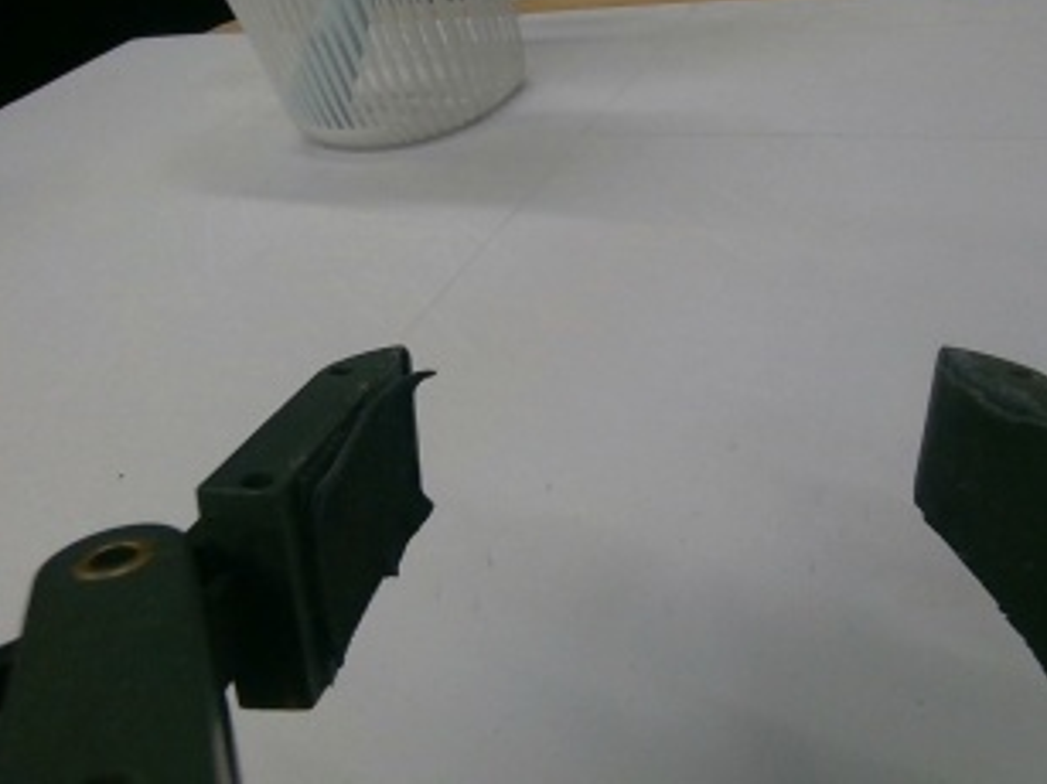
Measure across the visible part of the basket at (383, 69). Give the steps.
Real span: about 12.0 cm
Opposite edges: (257, 57), (523, 57)
Span in pixels = 523 - 257 = 266 px
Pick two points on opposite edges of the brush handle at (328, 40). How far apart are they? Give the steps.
Real span: about 2.7 cm
Opposite edges: (304, 36), (364, 47)
Span in pixels = sqrt((364 - 304)^2 + (47 - 36)^2) = 61 px
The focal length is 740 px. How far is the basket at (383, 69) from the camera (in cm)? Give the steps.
Depth = focal length * real span / span in pixels = 740 * 12.0 / 266 = 33.4 cm
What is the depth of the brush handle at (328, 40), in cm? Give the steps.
Depth = focal length * real span / span in pixels = 740 * 2.7 / 61 = 32.8 cm
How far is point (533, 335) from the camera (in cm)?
22.4
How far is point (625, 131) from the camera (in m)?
0.31
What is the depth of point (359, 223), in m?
0.30
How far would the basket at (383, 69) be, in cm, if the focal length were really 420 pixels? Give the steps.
Depth = focal length * real span / span in pixels = 420 * 12.0 / 266 = 18.9 cm
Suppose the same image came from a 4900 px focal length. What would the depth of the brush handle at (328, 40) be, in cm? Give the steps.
Depth = focal length * real span / span in pixels = 4900 * 2.7 / 61 = 216.9 cm
